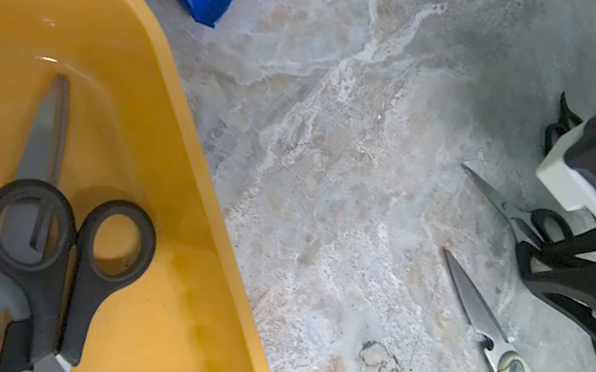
lens-to-surface at x=138, y=18 distance ... 15.9 cm
the surface at x=117, y=96 depth estimate ... 20.3 cm
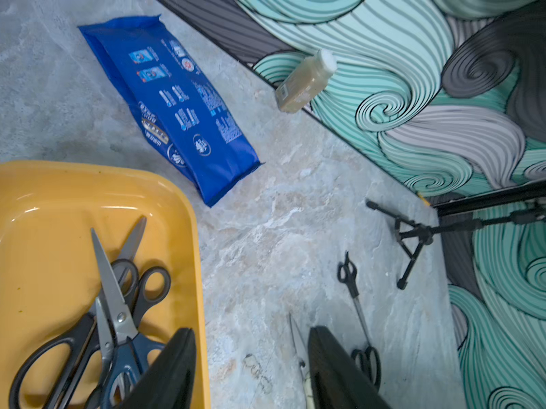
lens-to-surface at x=370, y=244 distance ... 51.5 cm
the surface at x=476, y=166 depth estimate ... 65.6 cm
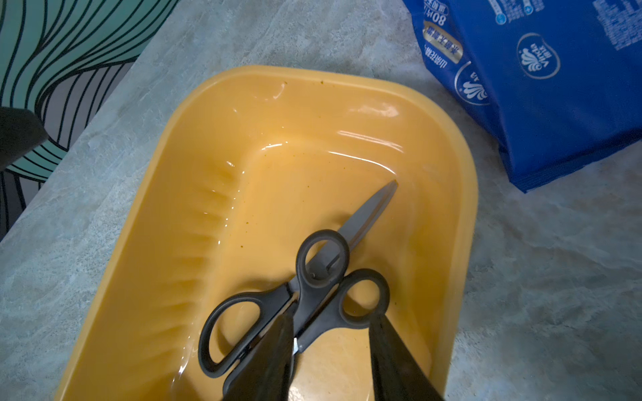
lens-to-surface at x=211, y=339 distance ... 15.8 cm
the surface at x=284, y=192 depth estimate ... 16.6 cm
